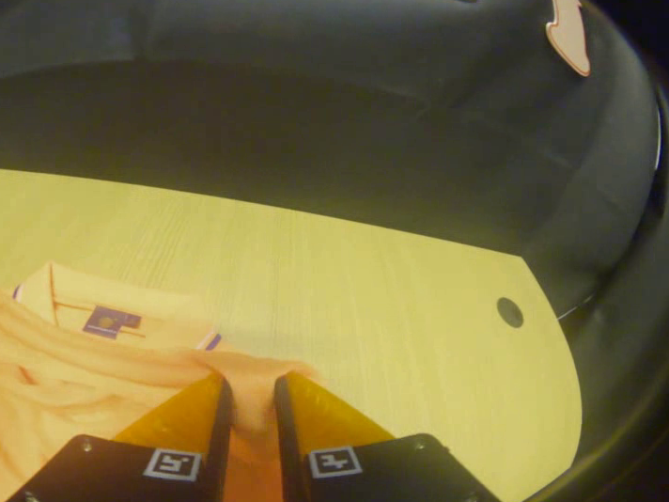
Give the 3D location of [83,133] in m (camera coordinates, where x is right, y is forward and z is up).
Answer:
(-0.286, 0.237, 0.163)

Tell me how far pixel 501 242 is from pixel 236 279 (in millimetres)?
432

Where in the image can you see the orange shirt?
(45, 378)

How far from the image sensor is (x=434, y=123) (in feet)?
1.02

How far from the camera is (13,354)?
0.10 m

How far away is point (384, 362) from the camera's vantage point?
23.3 cm

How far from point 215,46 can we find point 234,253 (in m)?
0.24

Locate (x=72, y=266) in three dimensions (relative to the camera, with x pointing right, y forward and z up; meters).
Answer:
(-0.220, 0.185, -0.018)

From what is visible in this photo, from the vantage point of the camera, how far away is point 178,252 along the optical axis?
0.24 m

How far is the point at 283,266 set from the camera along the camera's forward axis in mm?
276

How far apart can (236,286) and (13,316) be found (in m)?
0.19

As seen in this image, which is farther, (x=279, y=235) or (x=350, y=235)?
(x=350, y=235)

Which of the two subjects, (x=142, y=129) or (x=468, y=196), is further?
(x=468, y=196)

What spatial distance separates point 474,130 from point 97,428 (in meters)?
0.47

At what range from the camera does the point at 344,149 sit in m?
0.32

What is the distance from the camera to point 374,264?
32.3 centimetres

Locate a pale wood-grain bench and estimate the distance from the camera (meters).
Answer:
[364,292], 0.286 meters

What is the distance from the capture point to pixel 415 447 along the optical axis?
7.1cm

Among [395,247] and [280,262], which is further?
[395,247]
